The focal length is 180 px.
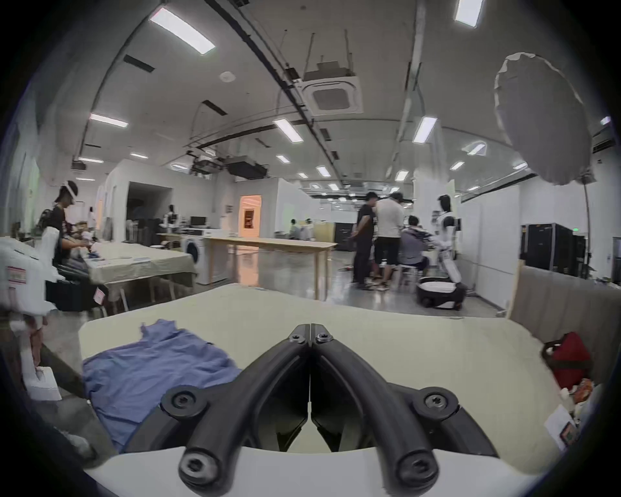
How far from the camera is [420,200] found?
5.066 meters

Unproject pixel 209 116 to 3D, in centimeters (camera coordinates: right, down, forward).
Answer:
(-363.9, -475.3, 482.2)

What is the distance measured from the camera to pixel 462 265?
9.570ft

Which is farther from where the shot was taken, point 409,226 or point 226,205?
point 226,205

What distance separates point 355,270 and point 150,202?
7918 mm

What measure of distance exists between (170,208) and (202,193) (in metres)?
2.259

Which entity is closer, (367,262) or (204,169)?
(367,262)

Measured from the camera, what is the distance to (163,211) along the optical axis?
5562 mm

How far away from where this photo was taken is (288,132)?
13.423 ft

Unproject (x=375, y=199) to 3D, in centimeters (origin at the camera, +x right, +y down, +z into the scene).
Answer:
(109.6, -82.6, 290.5)

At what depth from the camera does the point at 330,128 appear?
20.014 feet

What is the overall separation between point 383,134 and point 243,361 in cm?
775.3

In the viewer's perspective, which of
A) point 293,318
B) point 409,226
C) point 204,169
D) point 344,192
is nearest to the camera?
point 293,318

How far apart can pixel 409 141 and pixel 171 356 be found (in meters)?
8.115

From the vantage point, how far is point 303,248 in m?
1.922

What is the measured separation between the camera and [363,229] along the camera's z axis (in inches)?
113.43

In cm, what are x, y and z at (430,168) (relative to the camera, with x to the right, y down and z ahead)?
(388.2, -261.8, 477.0)

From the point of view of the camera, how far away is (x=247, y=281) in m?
3.194

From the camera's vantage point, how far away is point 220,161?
646.0 cm

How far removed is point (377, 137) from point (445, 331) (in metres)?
7.478

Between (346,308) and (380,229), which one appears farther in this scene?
(380,229)

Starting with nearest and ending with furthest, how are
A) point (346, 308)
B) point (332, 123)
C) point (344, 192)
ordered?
point (346, 308) < point (332, 123) < point (344, 192)

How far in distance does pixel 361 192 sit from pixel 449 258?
6.955m
